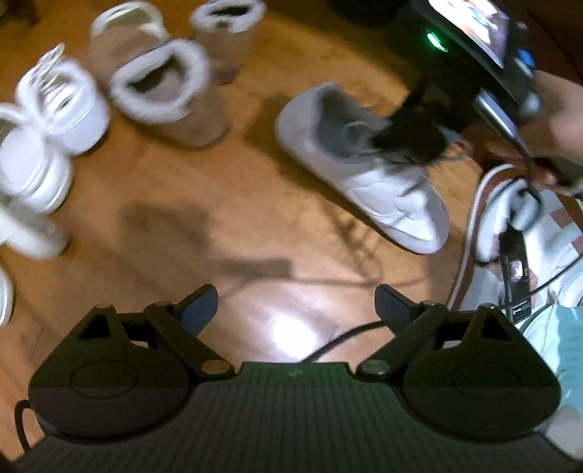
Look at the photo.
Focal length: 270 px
Q: Please compute the straight-line distance between the wooden floor near <182, 226> and the spot at pixel <290, 187>.
A: ~13.5 cm
Q: How far from the camera would you say the spot at pixel <193, 10> is?
A: ~35.5 cm
Q: Distance of the spot at pixel <193, 10> relative to the spot at pixel <341, 80>?
A: ~32.2 cm
Q: Say which is nearer to the lens: the spot at pixel <212, 148> or the spot at pixel <391, 99>.
A: the spot at pixel <212, 148>
Q: Estimate how far from the lens the wooden floor near <182, 226> is.
A: ~28.2 cm
Q: Is the spot at pixel <211, 17> further away from the camera than the spot at pixel <341, 80>?
A: no
